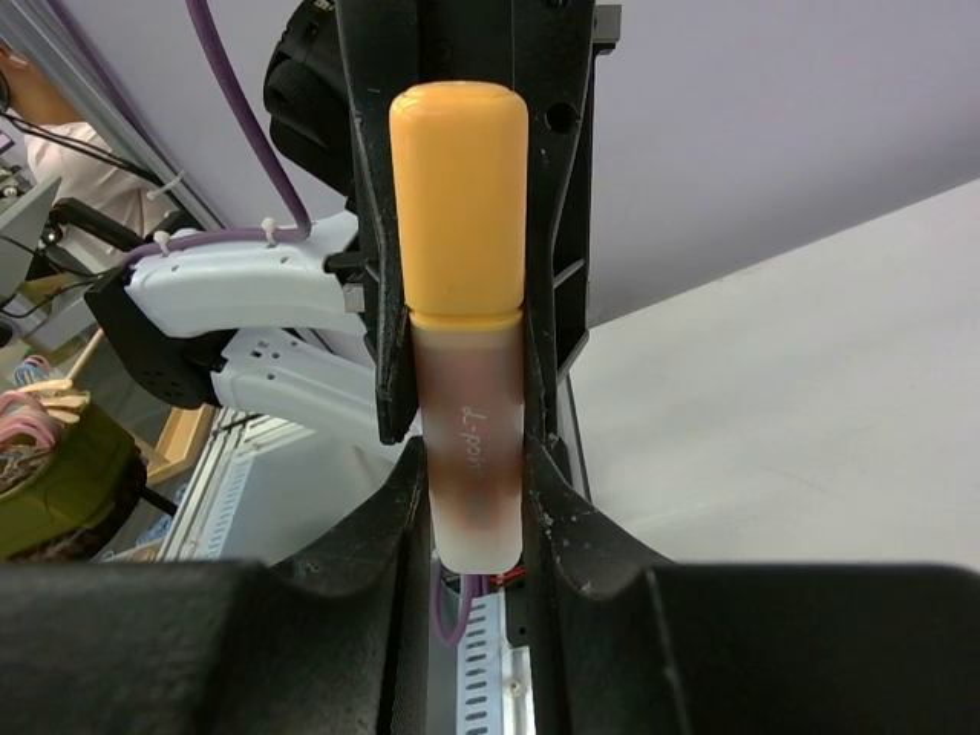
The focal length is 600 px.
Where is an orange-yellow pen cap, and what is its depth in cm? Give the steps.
Pixel: (457, 130)
Edge pixels: (459, 81), (459, 316)
Apparent size = 316 - 81 = 235 px
Actual size: about 3.9 cm
Depth = focal length * actual size / apparent size = 600 * 3.9 / 235 = 10.0 cm
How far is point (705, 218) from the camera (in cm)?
67.4
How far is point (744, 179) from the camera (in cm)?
64.4
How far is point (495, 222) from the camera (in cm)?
10.3
